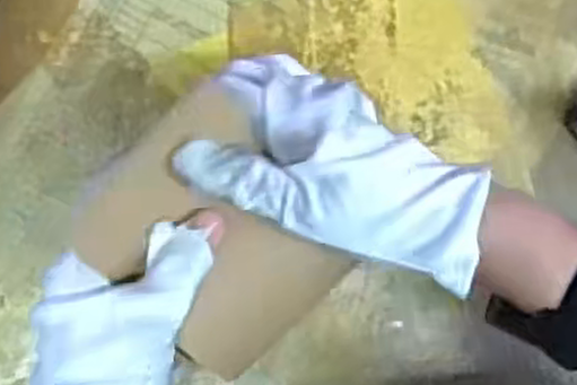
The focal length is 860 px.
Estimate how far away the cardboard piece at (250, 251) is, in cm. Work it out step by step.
Endpoints: (129, 149), (297, 323)
True span: about 11.1 cm
Apparent span = sqrt((297 - 129)^2 + (323 - 149)^2) = 242 px
Depth = focal length * true span / apparent span = 860 * 11.1 / 242 = 39.4 cm
